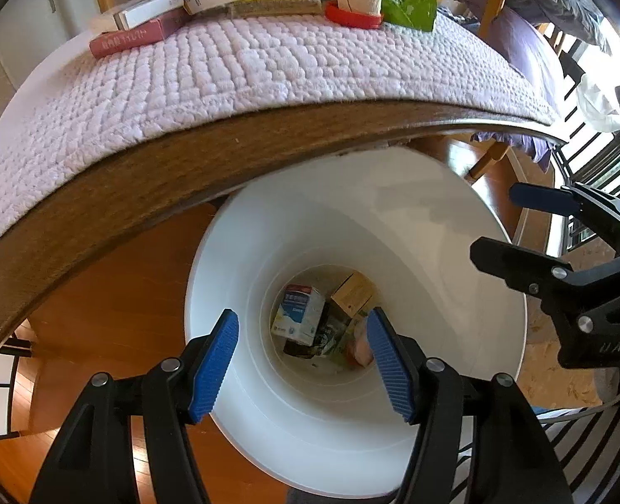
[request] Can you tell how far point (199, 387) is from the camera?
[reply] 6.7 cm.
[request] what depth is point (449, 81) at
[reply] It's about 12.3 cm away.
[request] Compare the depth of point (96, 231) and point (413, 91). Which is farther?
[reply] Point (413, 91) is farther.
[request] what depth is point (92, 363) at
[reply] Depth: 31.5 cm.
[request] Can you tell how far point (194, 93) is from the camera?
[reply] Estimated at 8.9 cm.
